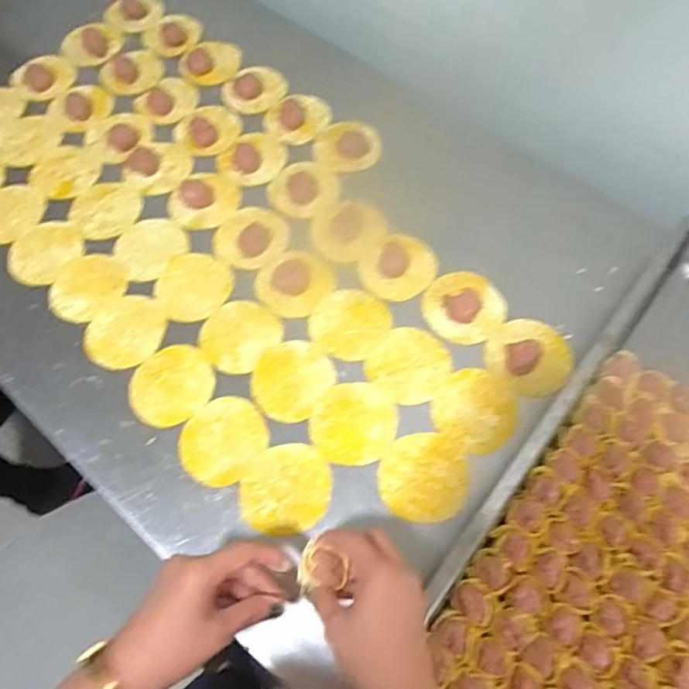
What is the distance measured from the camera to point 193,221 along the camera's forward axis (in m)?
0.641

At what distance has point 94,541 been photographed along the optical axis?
4.116 feet

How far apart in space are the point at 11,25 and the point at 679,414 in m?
0.974

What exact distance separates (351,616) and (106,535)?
1.088 metres

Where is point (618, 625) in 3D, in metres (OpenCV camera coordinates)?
(0.215, 0.220, 0.431)

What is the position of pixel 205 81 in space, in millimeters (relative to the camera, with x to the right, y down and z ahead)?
(-188, -356, 745)

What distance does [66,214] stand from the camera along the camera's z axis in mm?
648

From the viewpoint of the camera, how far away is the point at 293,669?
1.436ft

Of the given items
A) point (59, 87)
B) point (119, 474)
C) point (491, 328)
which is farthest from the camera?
point (59, 87)

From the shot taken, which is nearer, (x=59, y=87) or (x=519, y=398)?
(x=519, y=398)

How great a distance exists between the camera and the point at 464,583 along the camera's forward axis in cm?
44.3

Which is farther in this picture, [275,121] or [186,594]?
[275,121]

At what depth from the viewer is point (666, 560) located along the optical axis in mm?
445

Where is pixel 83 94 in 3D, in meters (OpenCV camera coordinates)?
(-0.341, -0.325, 0.717)

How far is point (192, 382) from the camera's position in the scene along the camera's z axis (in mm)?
553

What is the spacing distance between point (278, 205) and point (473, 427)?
33.9 centimetres

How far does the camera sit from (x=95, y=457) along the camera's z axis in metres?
0.523

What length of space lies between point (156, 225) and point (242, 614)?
0.437m

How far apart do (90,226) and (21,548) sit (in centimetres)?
94.3

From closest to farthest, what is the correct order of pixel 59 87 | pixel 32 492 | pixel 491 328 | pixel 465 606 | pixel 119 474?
pixel 465 606, pixel 119 474, pixel 491 328, pixel 59 87, pixel 32 492

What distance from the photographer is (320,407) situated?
21.26 inches

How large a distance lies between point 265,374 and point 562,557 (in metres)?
0.314

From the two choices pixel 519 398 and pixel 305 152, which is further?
pixel 305 152
